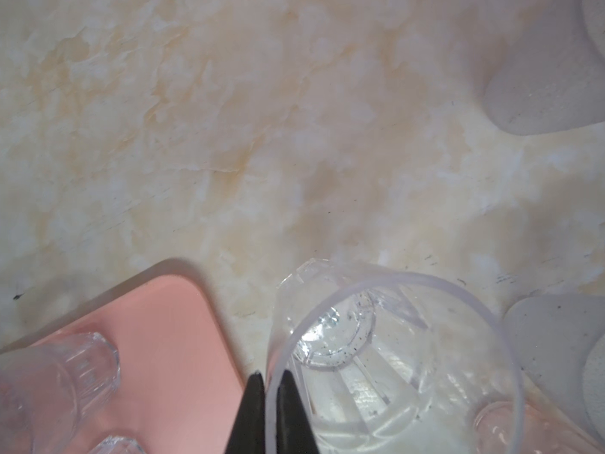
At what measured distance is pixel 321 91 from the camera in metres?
0.241

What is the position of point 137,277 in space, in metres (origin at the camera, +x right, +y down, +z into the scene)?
(-0.152, 0.043, 0.248)

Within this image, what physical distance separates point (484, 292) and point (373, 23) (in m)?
0.216

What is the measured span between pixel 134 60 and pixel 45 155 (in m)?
0.124

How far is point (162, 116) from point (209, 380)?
22.2cm

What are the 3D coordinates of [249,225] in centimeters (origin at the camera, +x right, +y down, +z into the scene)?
(-4.7, -0.2, 24.3)

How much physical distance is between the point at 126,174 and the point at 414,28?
0.893 ft

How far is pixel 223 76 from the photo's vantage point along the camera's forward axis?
9.67 inches

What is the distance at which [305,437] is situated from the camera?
0.220 ft

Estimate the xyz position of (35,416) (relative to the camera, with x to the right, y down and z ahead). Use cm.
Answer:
(-16.3, 10.9, 15.9)

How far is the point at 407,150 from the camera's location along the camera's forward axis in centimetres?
23.7

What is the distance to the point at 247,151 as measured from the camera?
24.4cm

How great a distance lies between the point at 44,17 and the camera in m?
0.256

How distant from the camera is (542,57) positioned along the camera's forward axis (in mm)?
168

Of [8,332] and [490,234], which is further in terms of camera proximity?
[8,332]

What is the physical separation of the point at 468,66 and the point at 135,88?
0.283 metres

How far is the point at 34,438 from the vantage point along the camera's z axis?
0.158m

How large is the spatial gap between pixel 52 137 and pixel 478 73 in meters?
0.378

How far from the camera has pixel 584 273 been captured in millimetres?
230
